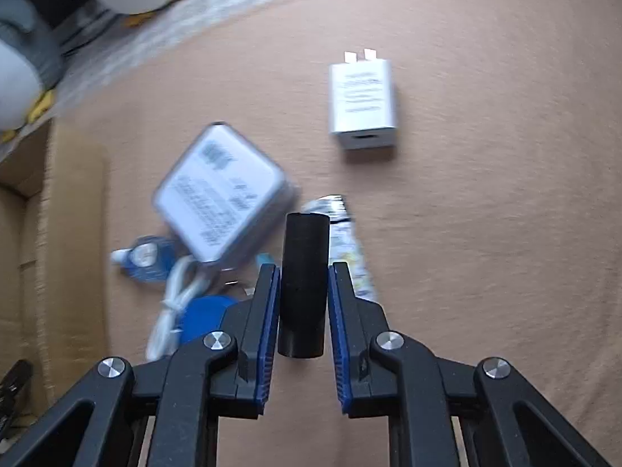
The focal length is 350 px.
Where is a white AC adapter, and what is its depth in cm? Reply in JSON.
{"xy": [362, 106], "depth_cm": 18.5}
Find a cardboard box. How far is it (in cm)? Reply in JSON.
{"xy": [42, 254], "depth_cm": 17.5}
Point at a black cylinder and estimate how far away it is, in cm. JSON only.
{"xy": [305, 251], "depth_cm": 11.9}
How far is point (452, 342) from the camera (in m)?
0.150
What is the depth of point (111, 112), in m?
0.302
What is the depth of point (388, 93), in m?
0.183
